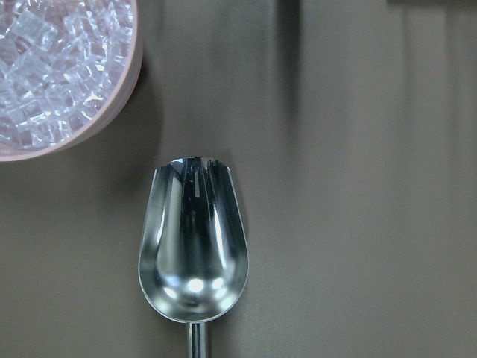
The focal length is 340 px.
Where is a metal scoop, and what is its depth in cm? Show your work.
Location: (192, 255)
Edge pixels: (139, 257), (247, 257)
Size in the image = 247 − 139 = 108 px
Physical size ≈ 9.7 cm
Distance from the camera = focal length × physical size ÷ size in the image = 340 × 9.7 ÷ 108 = 30.5 cm
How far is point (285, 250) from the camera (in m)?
0.338
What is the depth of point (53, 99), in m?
0.282
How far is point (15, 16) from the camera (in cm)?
29.6
